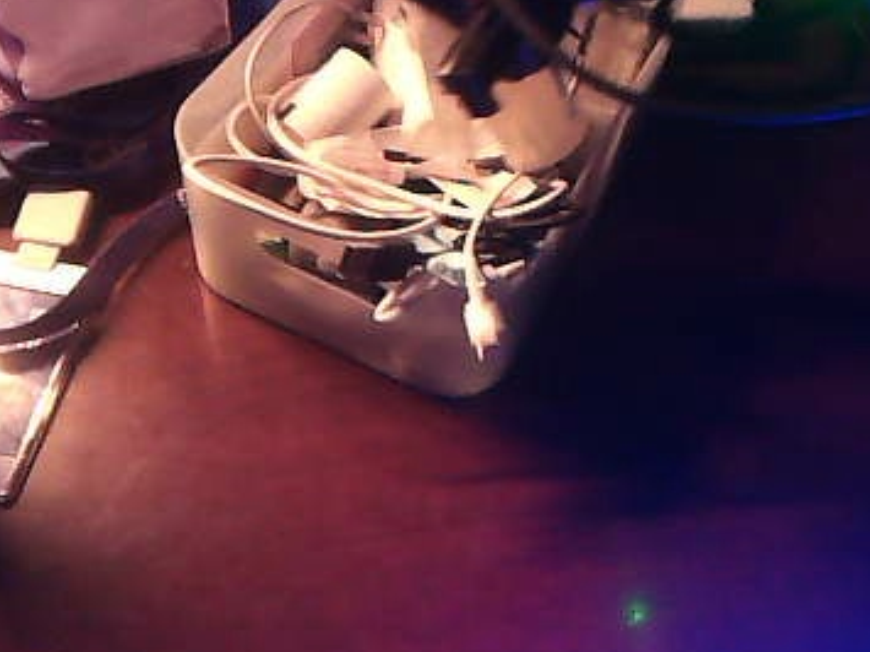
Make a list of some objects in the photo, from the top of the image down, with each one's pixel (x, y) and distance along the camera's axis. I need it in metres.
1. white charging cable: [256, 131]; 0.449 m
2. white power adapter: [47, 224]; 0.476 m

